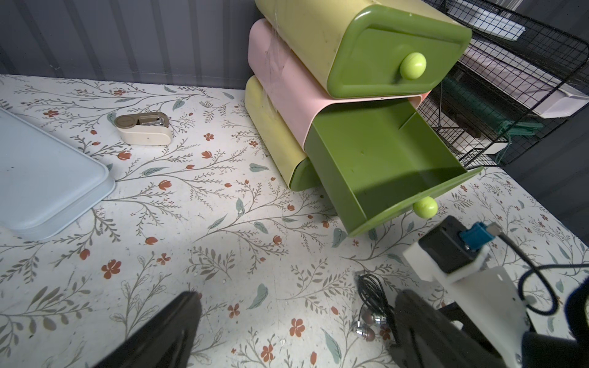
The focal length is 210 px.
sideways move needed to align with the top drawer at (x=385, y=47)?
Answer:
Right 84 mm.
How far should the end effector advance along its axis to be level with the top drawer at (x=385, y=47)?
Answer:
161 mm.
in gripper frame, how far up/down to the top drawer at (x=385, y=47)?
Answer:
Up 107 mm.
